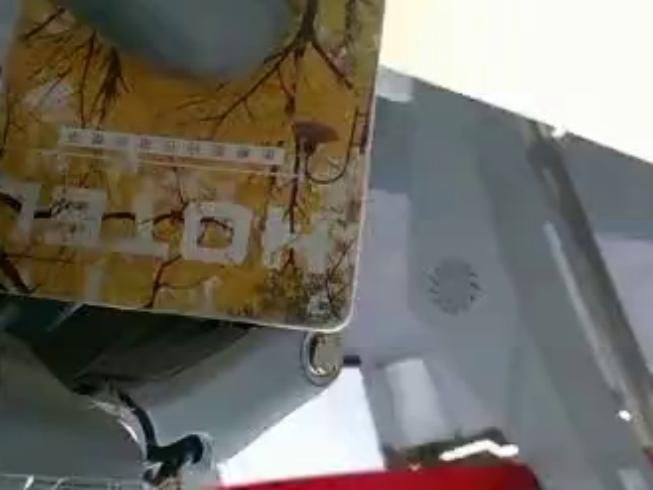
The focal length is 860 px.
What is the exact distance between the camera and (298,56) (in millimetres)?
116

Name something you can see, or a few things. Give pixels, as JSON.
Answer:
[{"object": "card", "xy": [197, 122]}]

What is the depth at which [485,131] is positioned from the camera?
1511 mm

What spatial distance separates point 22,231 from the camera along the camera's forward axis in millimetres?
111

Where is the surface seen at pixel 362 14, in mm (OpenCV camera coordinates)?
(5, -32, 117)

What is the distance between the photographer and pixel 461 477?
1276 mm

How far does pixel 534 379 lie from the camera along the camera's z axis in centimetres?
130.1

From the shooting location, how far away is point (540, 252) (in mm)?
1414

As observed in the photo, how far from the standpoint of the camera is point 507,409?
1343 mm

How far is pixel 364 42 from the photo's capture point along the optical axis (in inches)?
4.57
